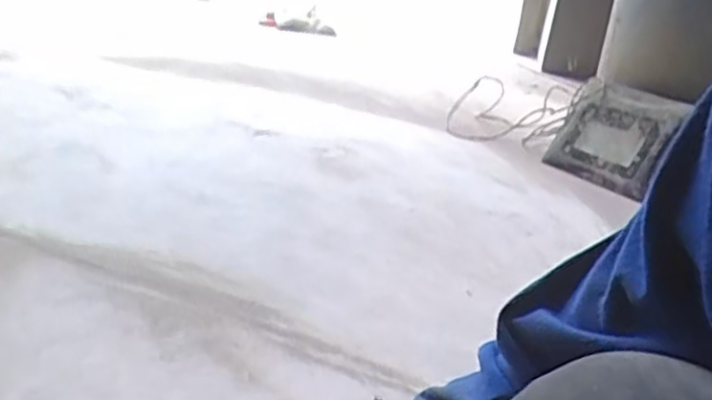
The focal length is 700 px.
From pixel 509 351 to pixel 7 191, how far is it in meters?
1.196

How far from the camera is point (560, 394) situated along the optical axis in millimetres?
258

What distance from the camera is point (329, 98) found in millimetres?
2291

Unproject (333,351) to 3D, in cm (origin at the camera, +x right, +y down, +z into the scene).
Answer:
(-2.9, 19.8, 91.8)

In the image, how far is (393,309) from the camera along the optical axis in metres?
1.076

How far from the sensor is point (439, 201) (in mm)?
1431

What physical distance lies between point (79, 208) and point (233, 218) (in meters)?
0.293

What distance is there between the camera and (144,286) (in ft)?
3.350

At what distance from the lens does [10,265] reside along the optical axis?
3.352 ft

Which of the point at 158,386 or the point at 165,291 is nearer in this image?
the point at 158,386

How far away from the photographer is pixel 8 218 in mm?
1328

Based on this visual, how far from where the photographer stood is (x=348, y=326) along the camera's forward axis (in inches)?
39.75

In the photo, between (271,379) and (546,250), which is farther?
(546,250)

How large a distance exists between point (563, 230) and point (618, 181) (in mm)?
344

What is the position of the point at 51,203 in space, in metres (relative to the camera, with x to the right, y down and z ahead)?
(-0.563, 0.006, 1.300)

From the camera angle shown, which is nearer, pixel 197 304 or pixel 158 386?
pixel 158 386

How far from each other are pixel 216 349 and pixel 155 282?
0.187 m

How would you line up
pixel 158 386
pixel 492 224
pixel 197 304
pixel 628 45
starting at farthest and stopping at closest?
pixel 628 45 → pixel 492 224 → pixel 197 304 → pixel 158 386

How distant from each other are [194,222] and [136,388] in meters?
0.513

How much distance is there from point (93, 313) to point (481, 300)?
23.07 inches

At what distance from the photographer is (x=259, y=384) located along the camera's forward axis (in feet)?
2.716

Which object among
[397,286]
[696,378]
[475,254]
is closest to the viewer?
[696,378]

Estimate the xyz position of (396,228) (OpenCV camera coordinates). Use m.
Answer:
(0.075, 0.052, 1.298)
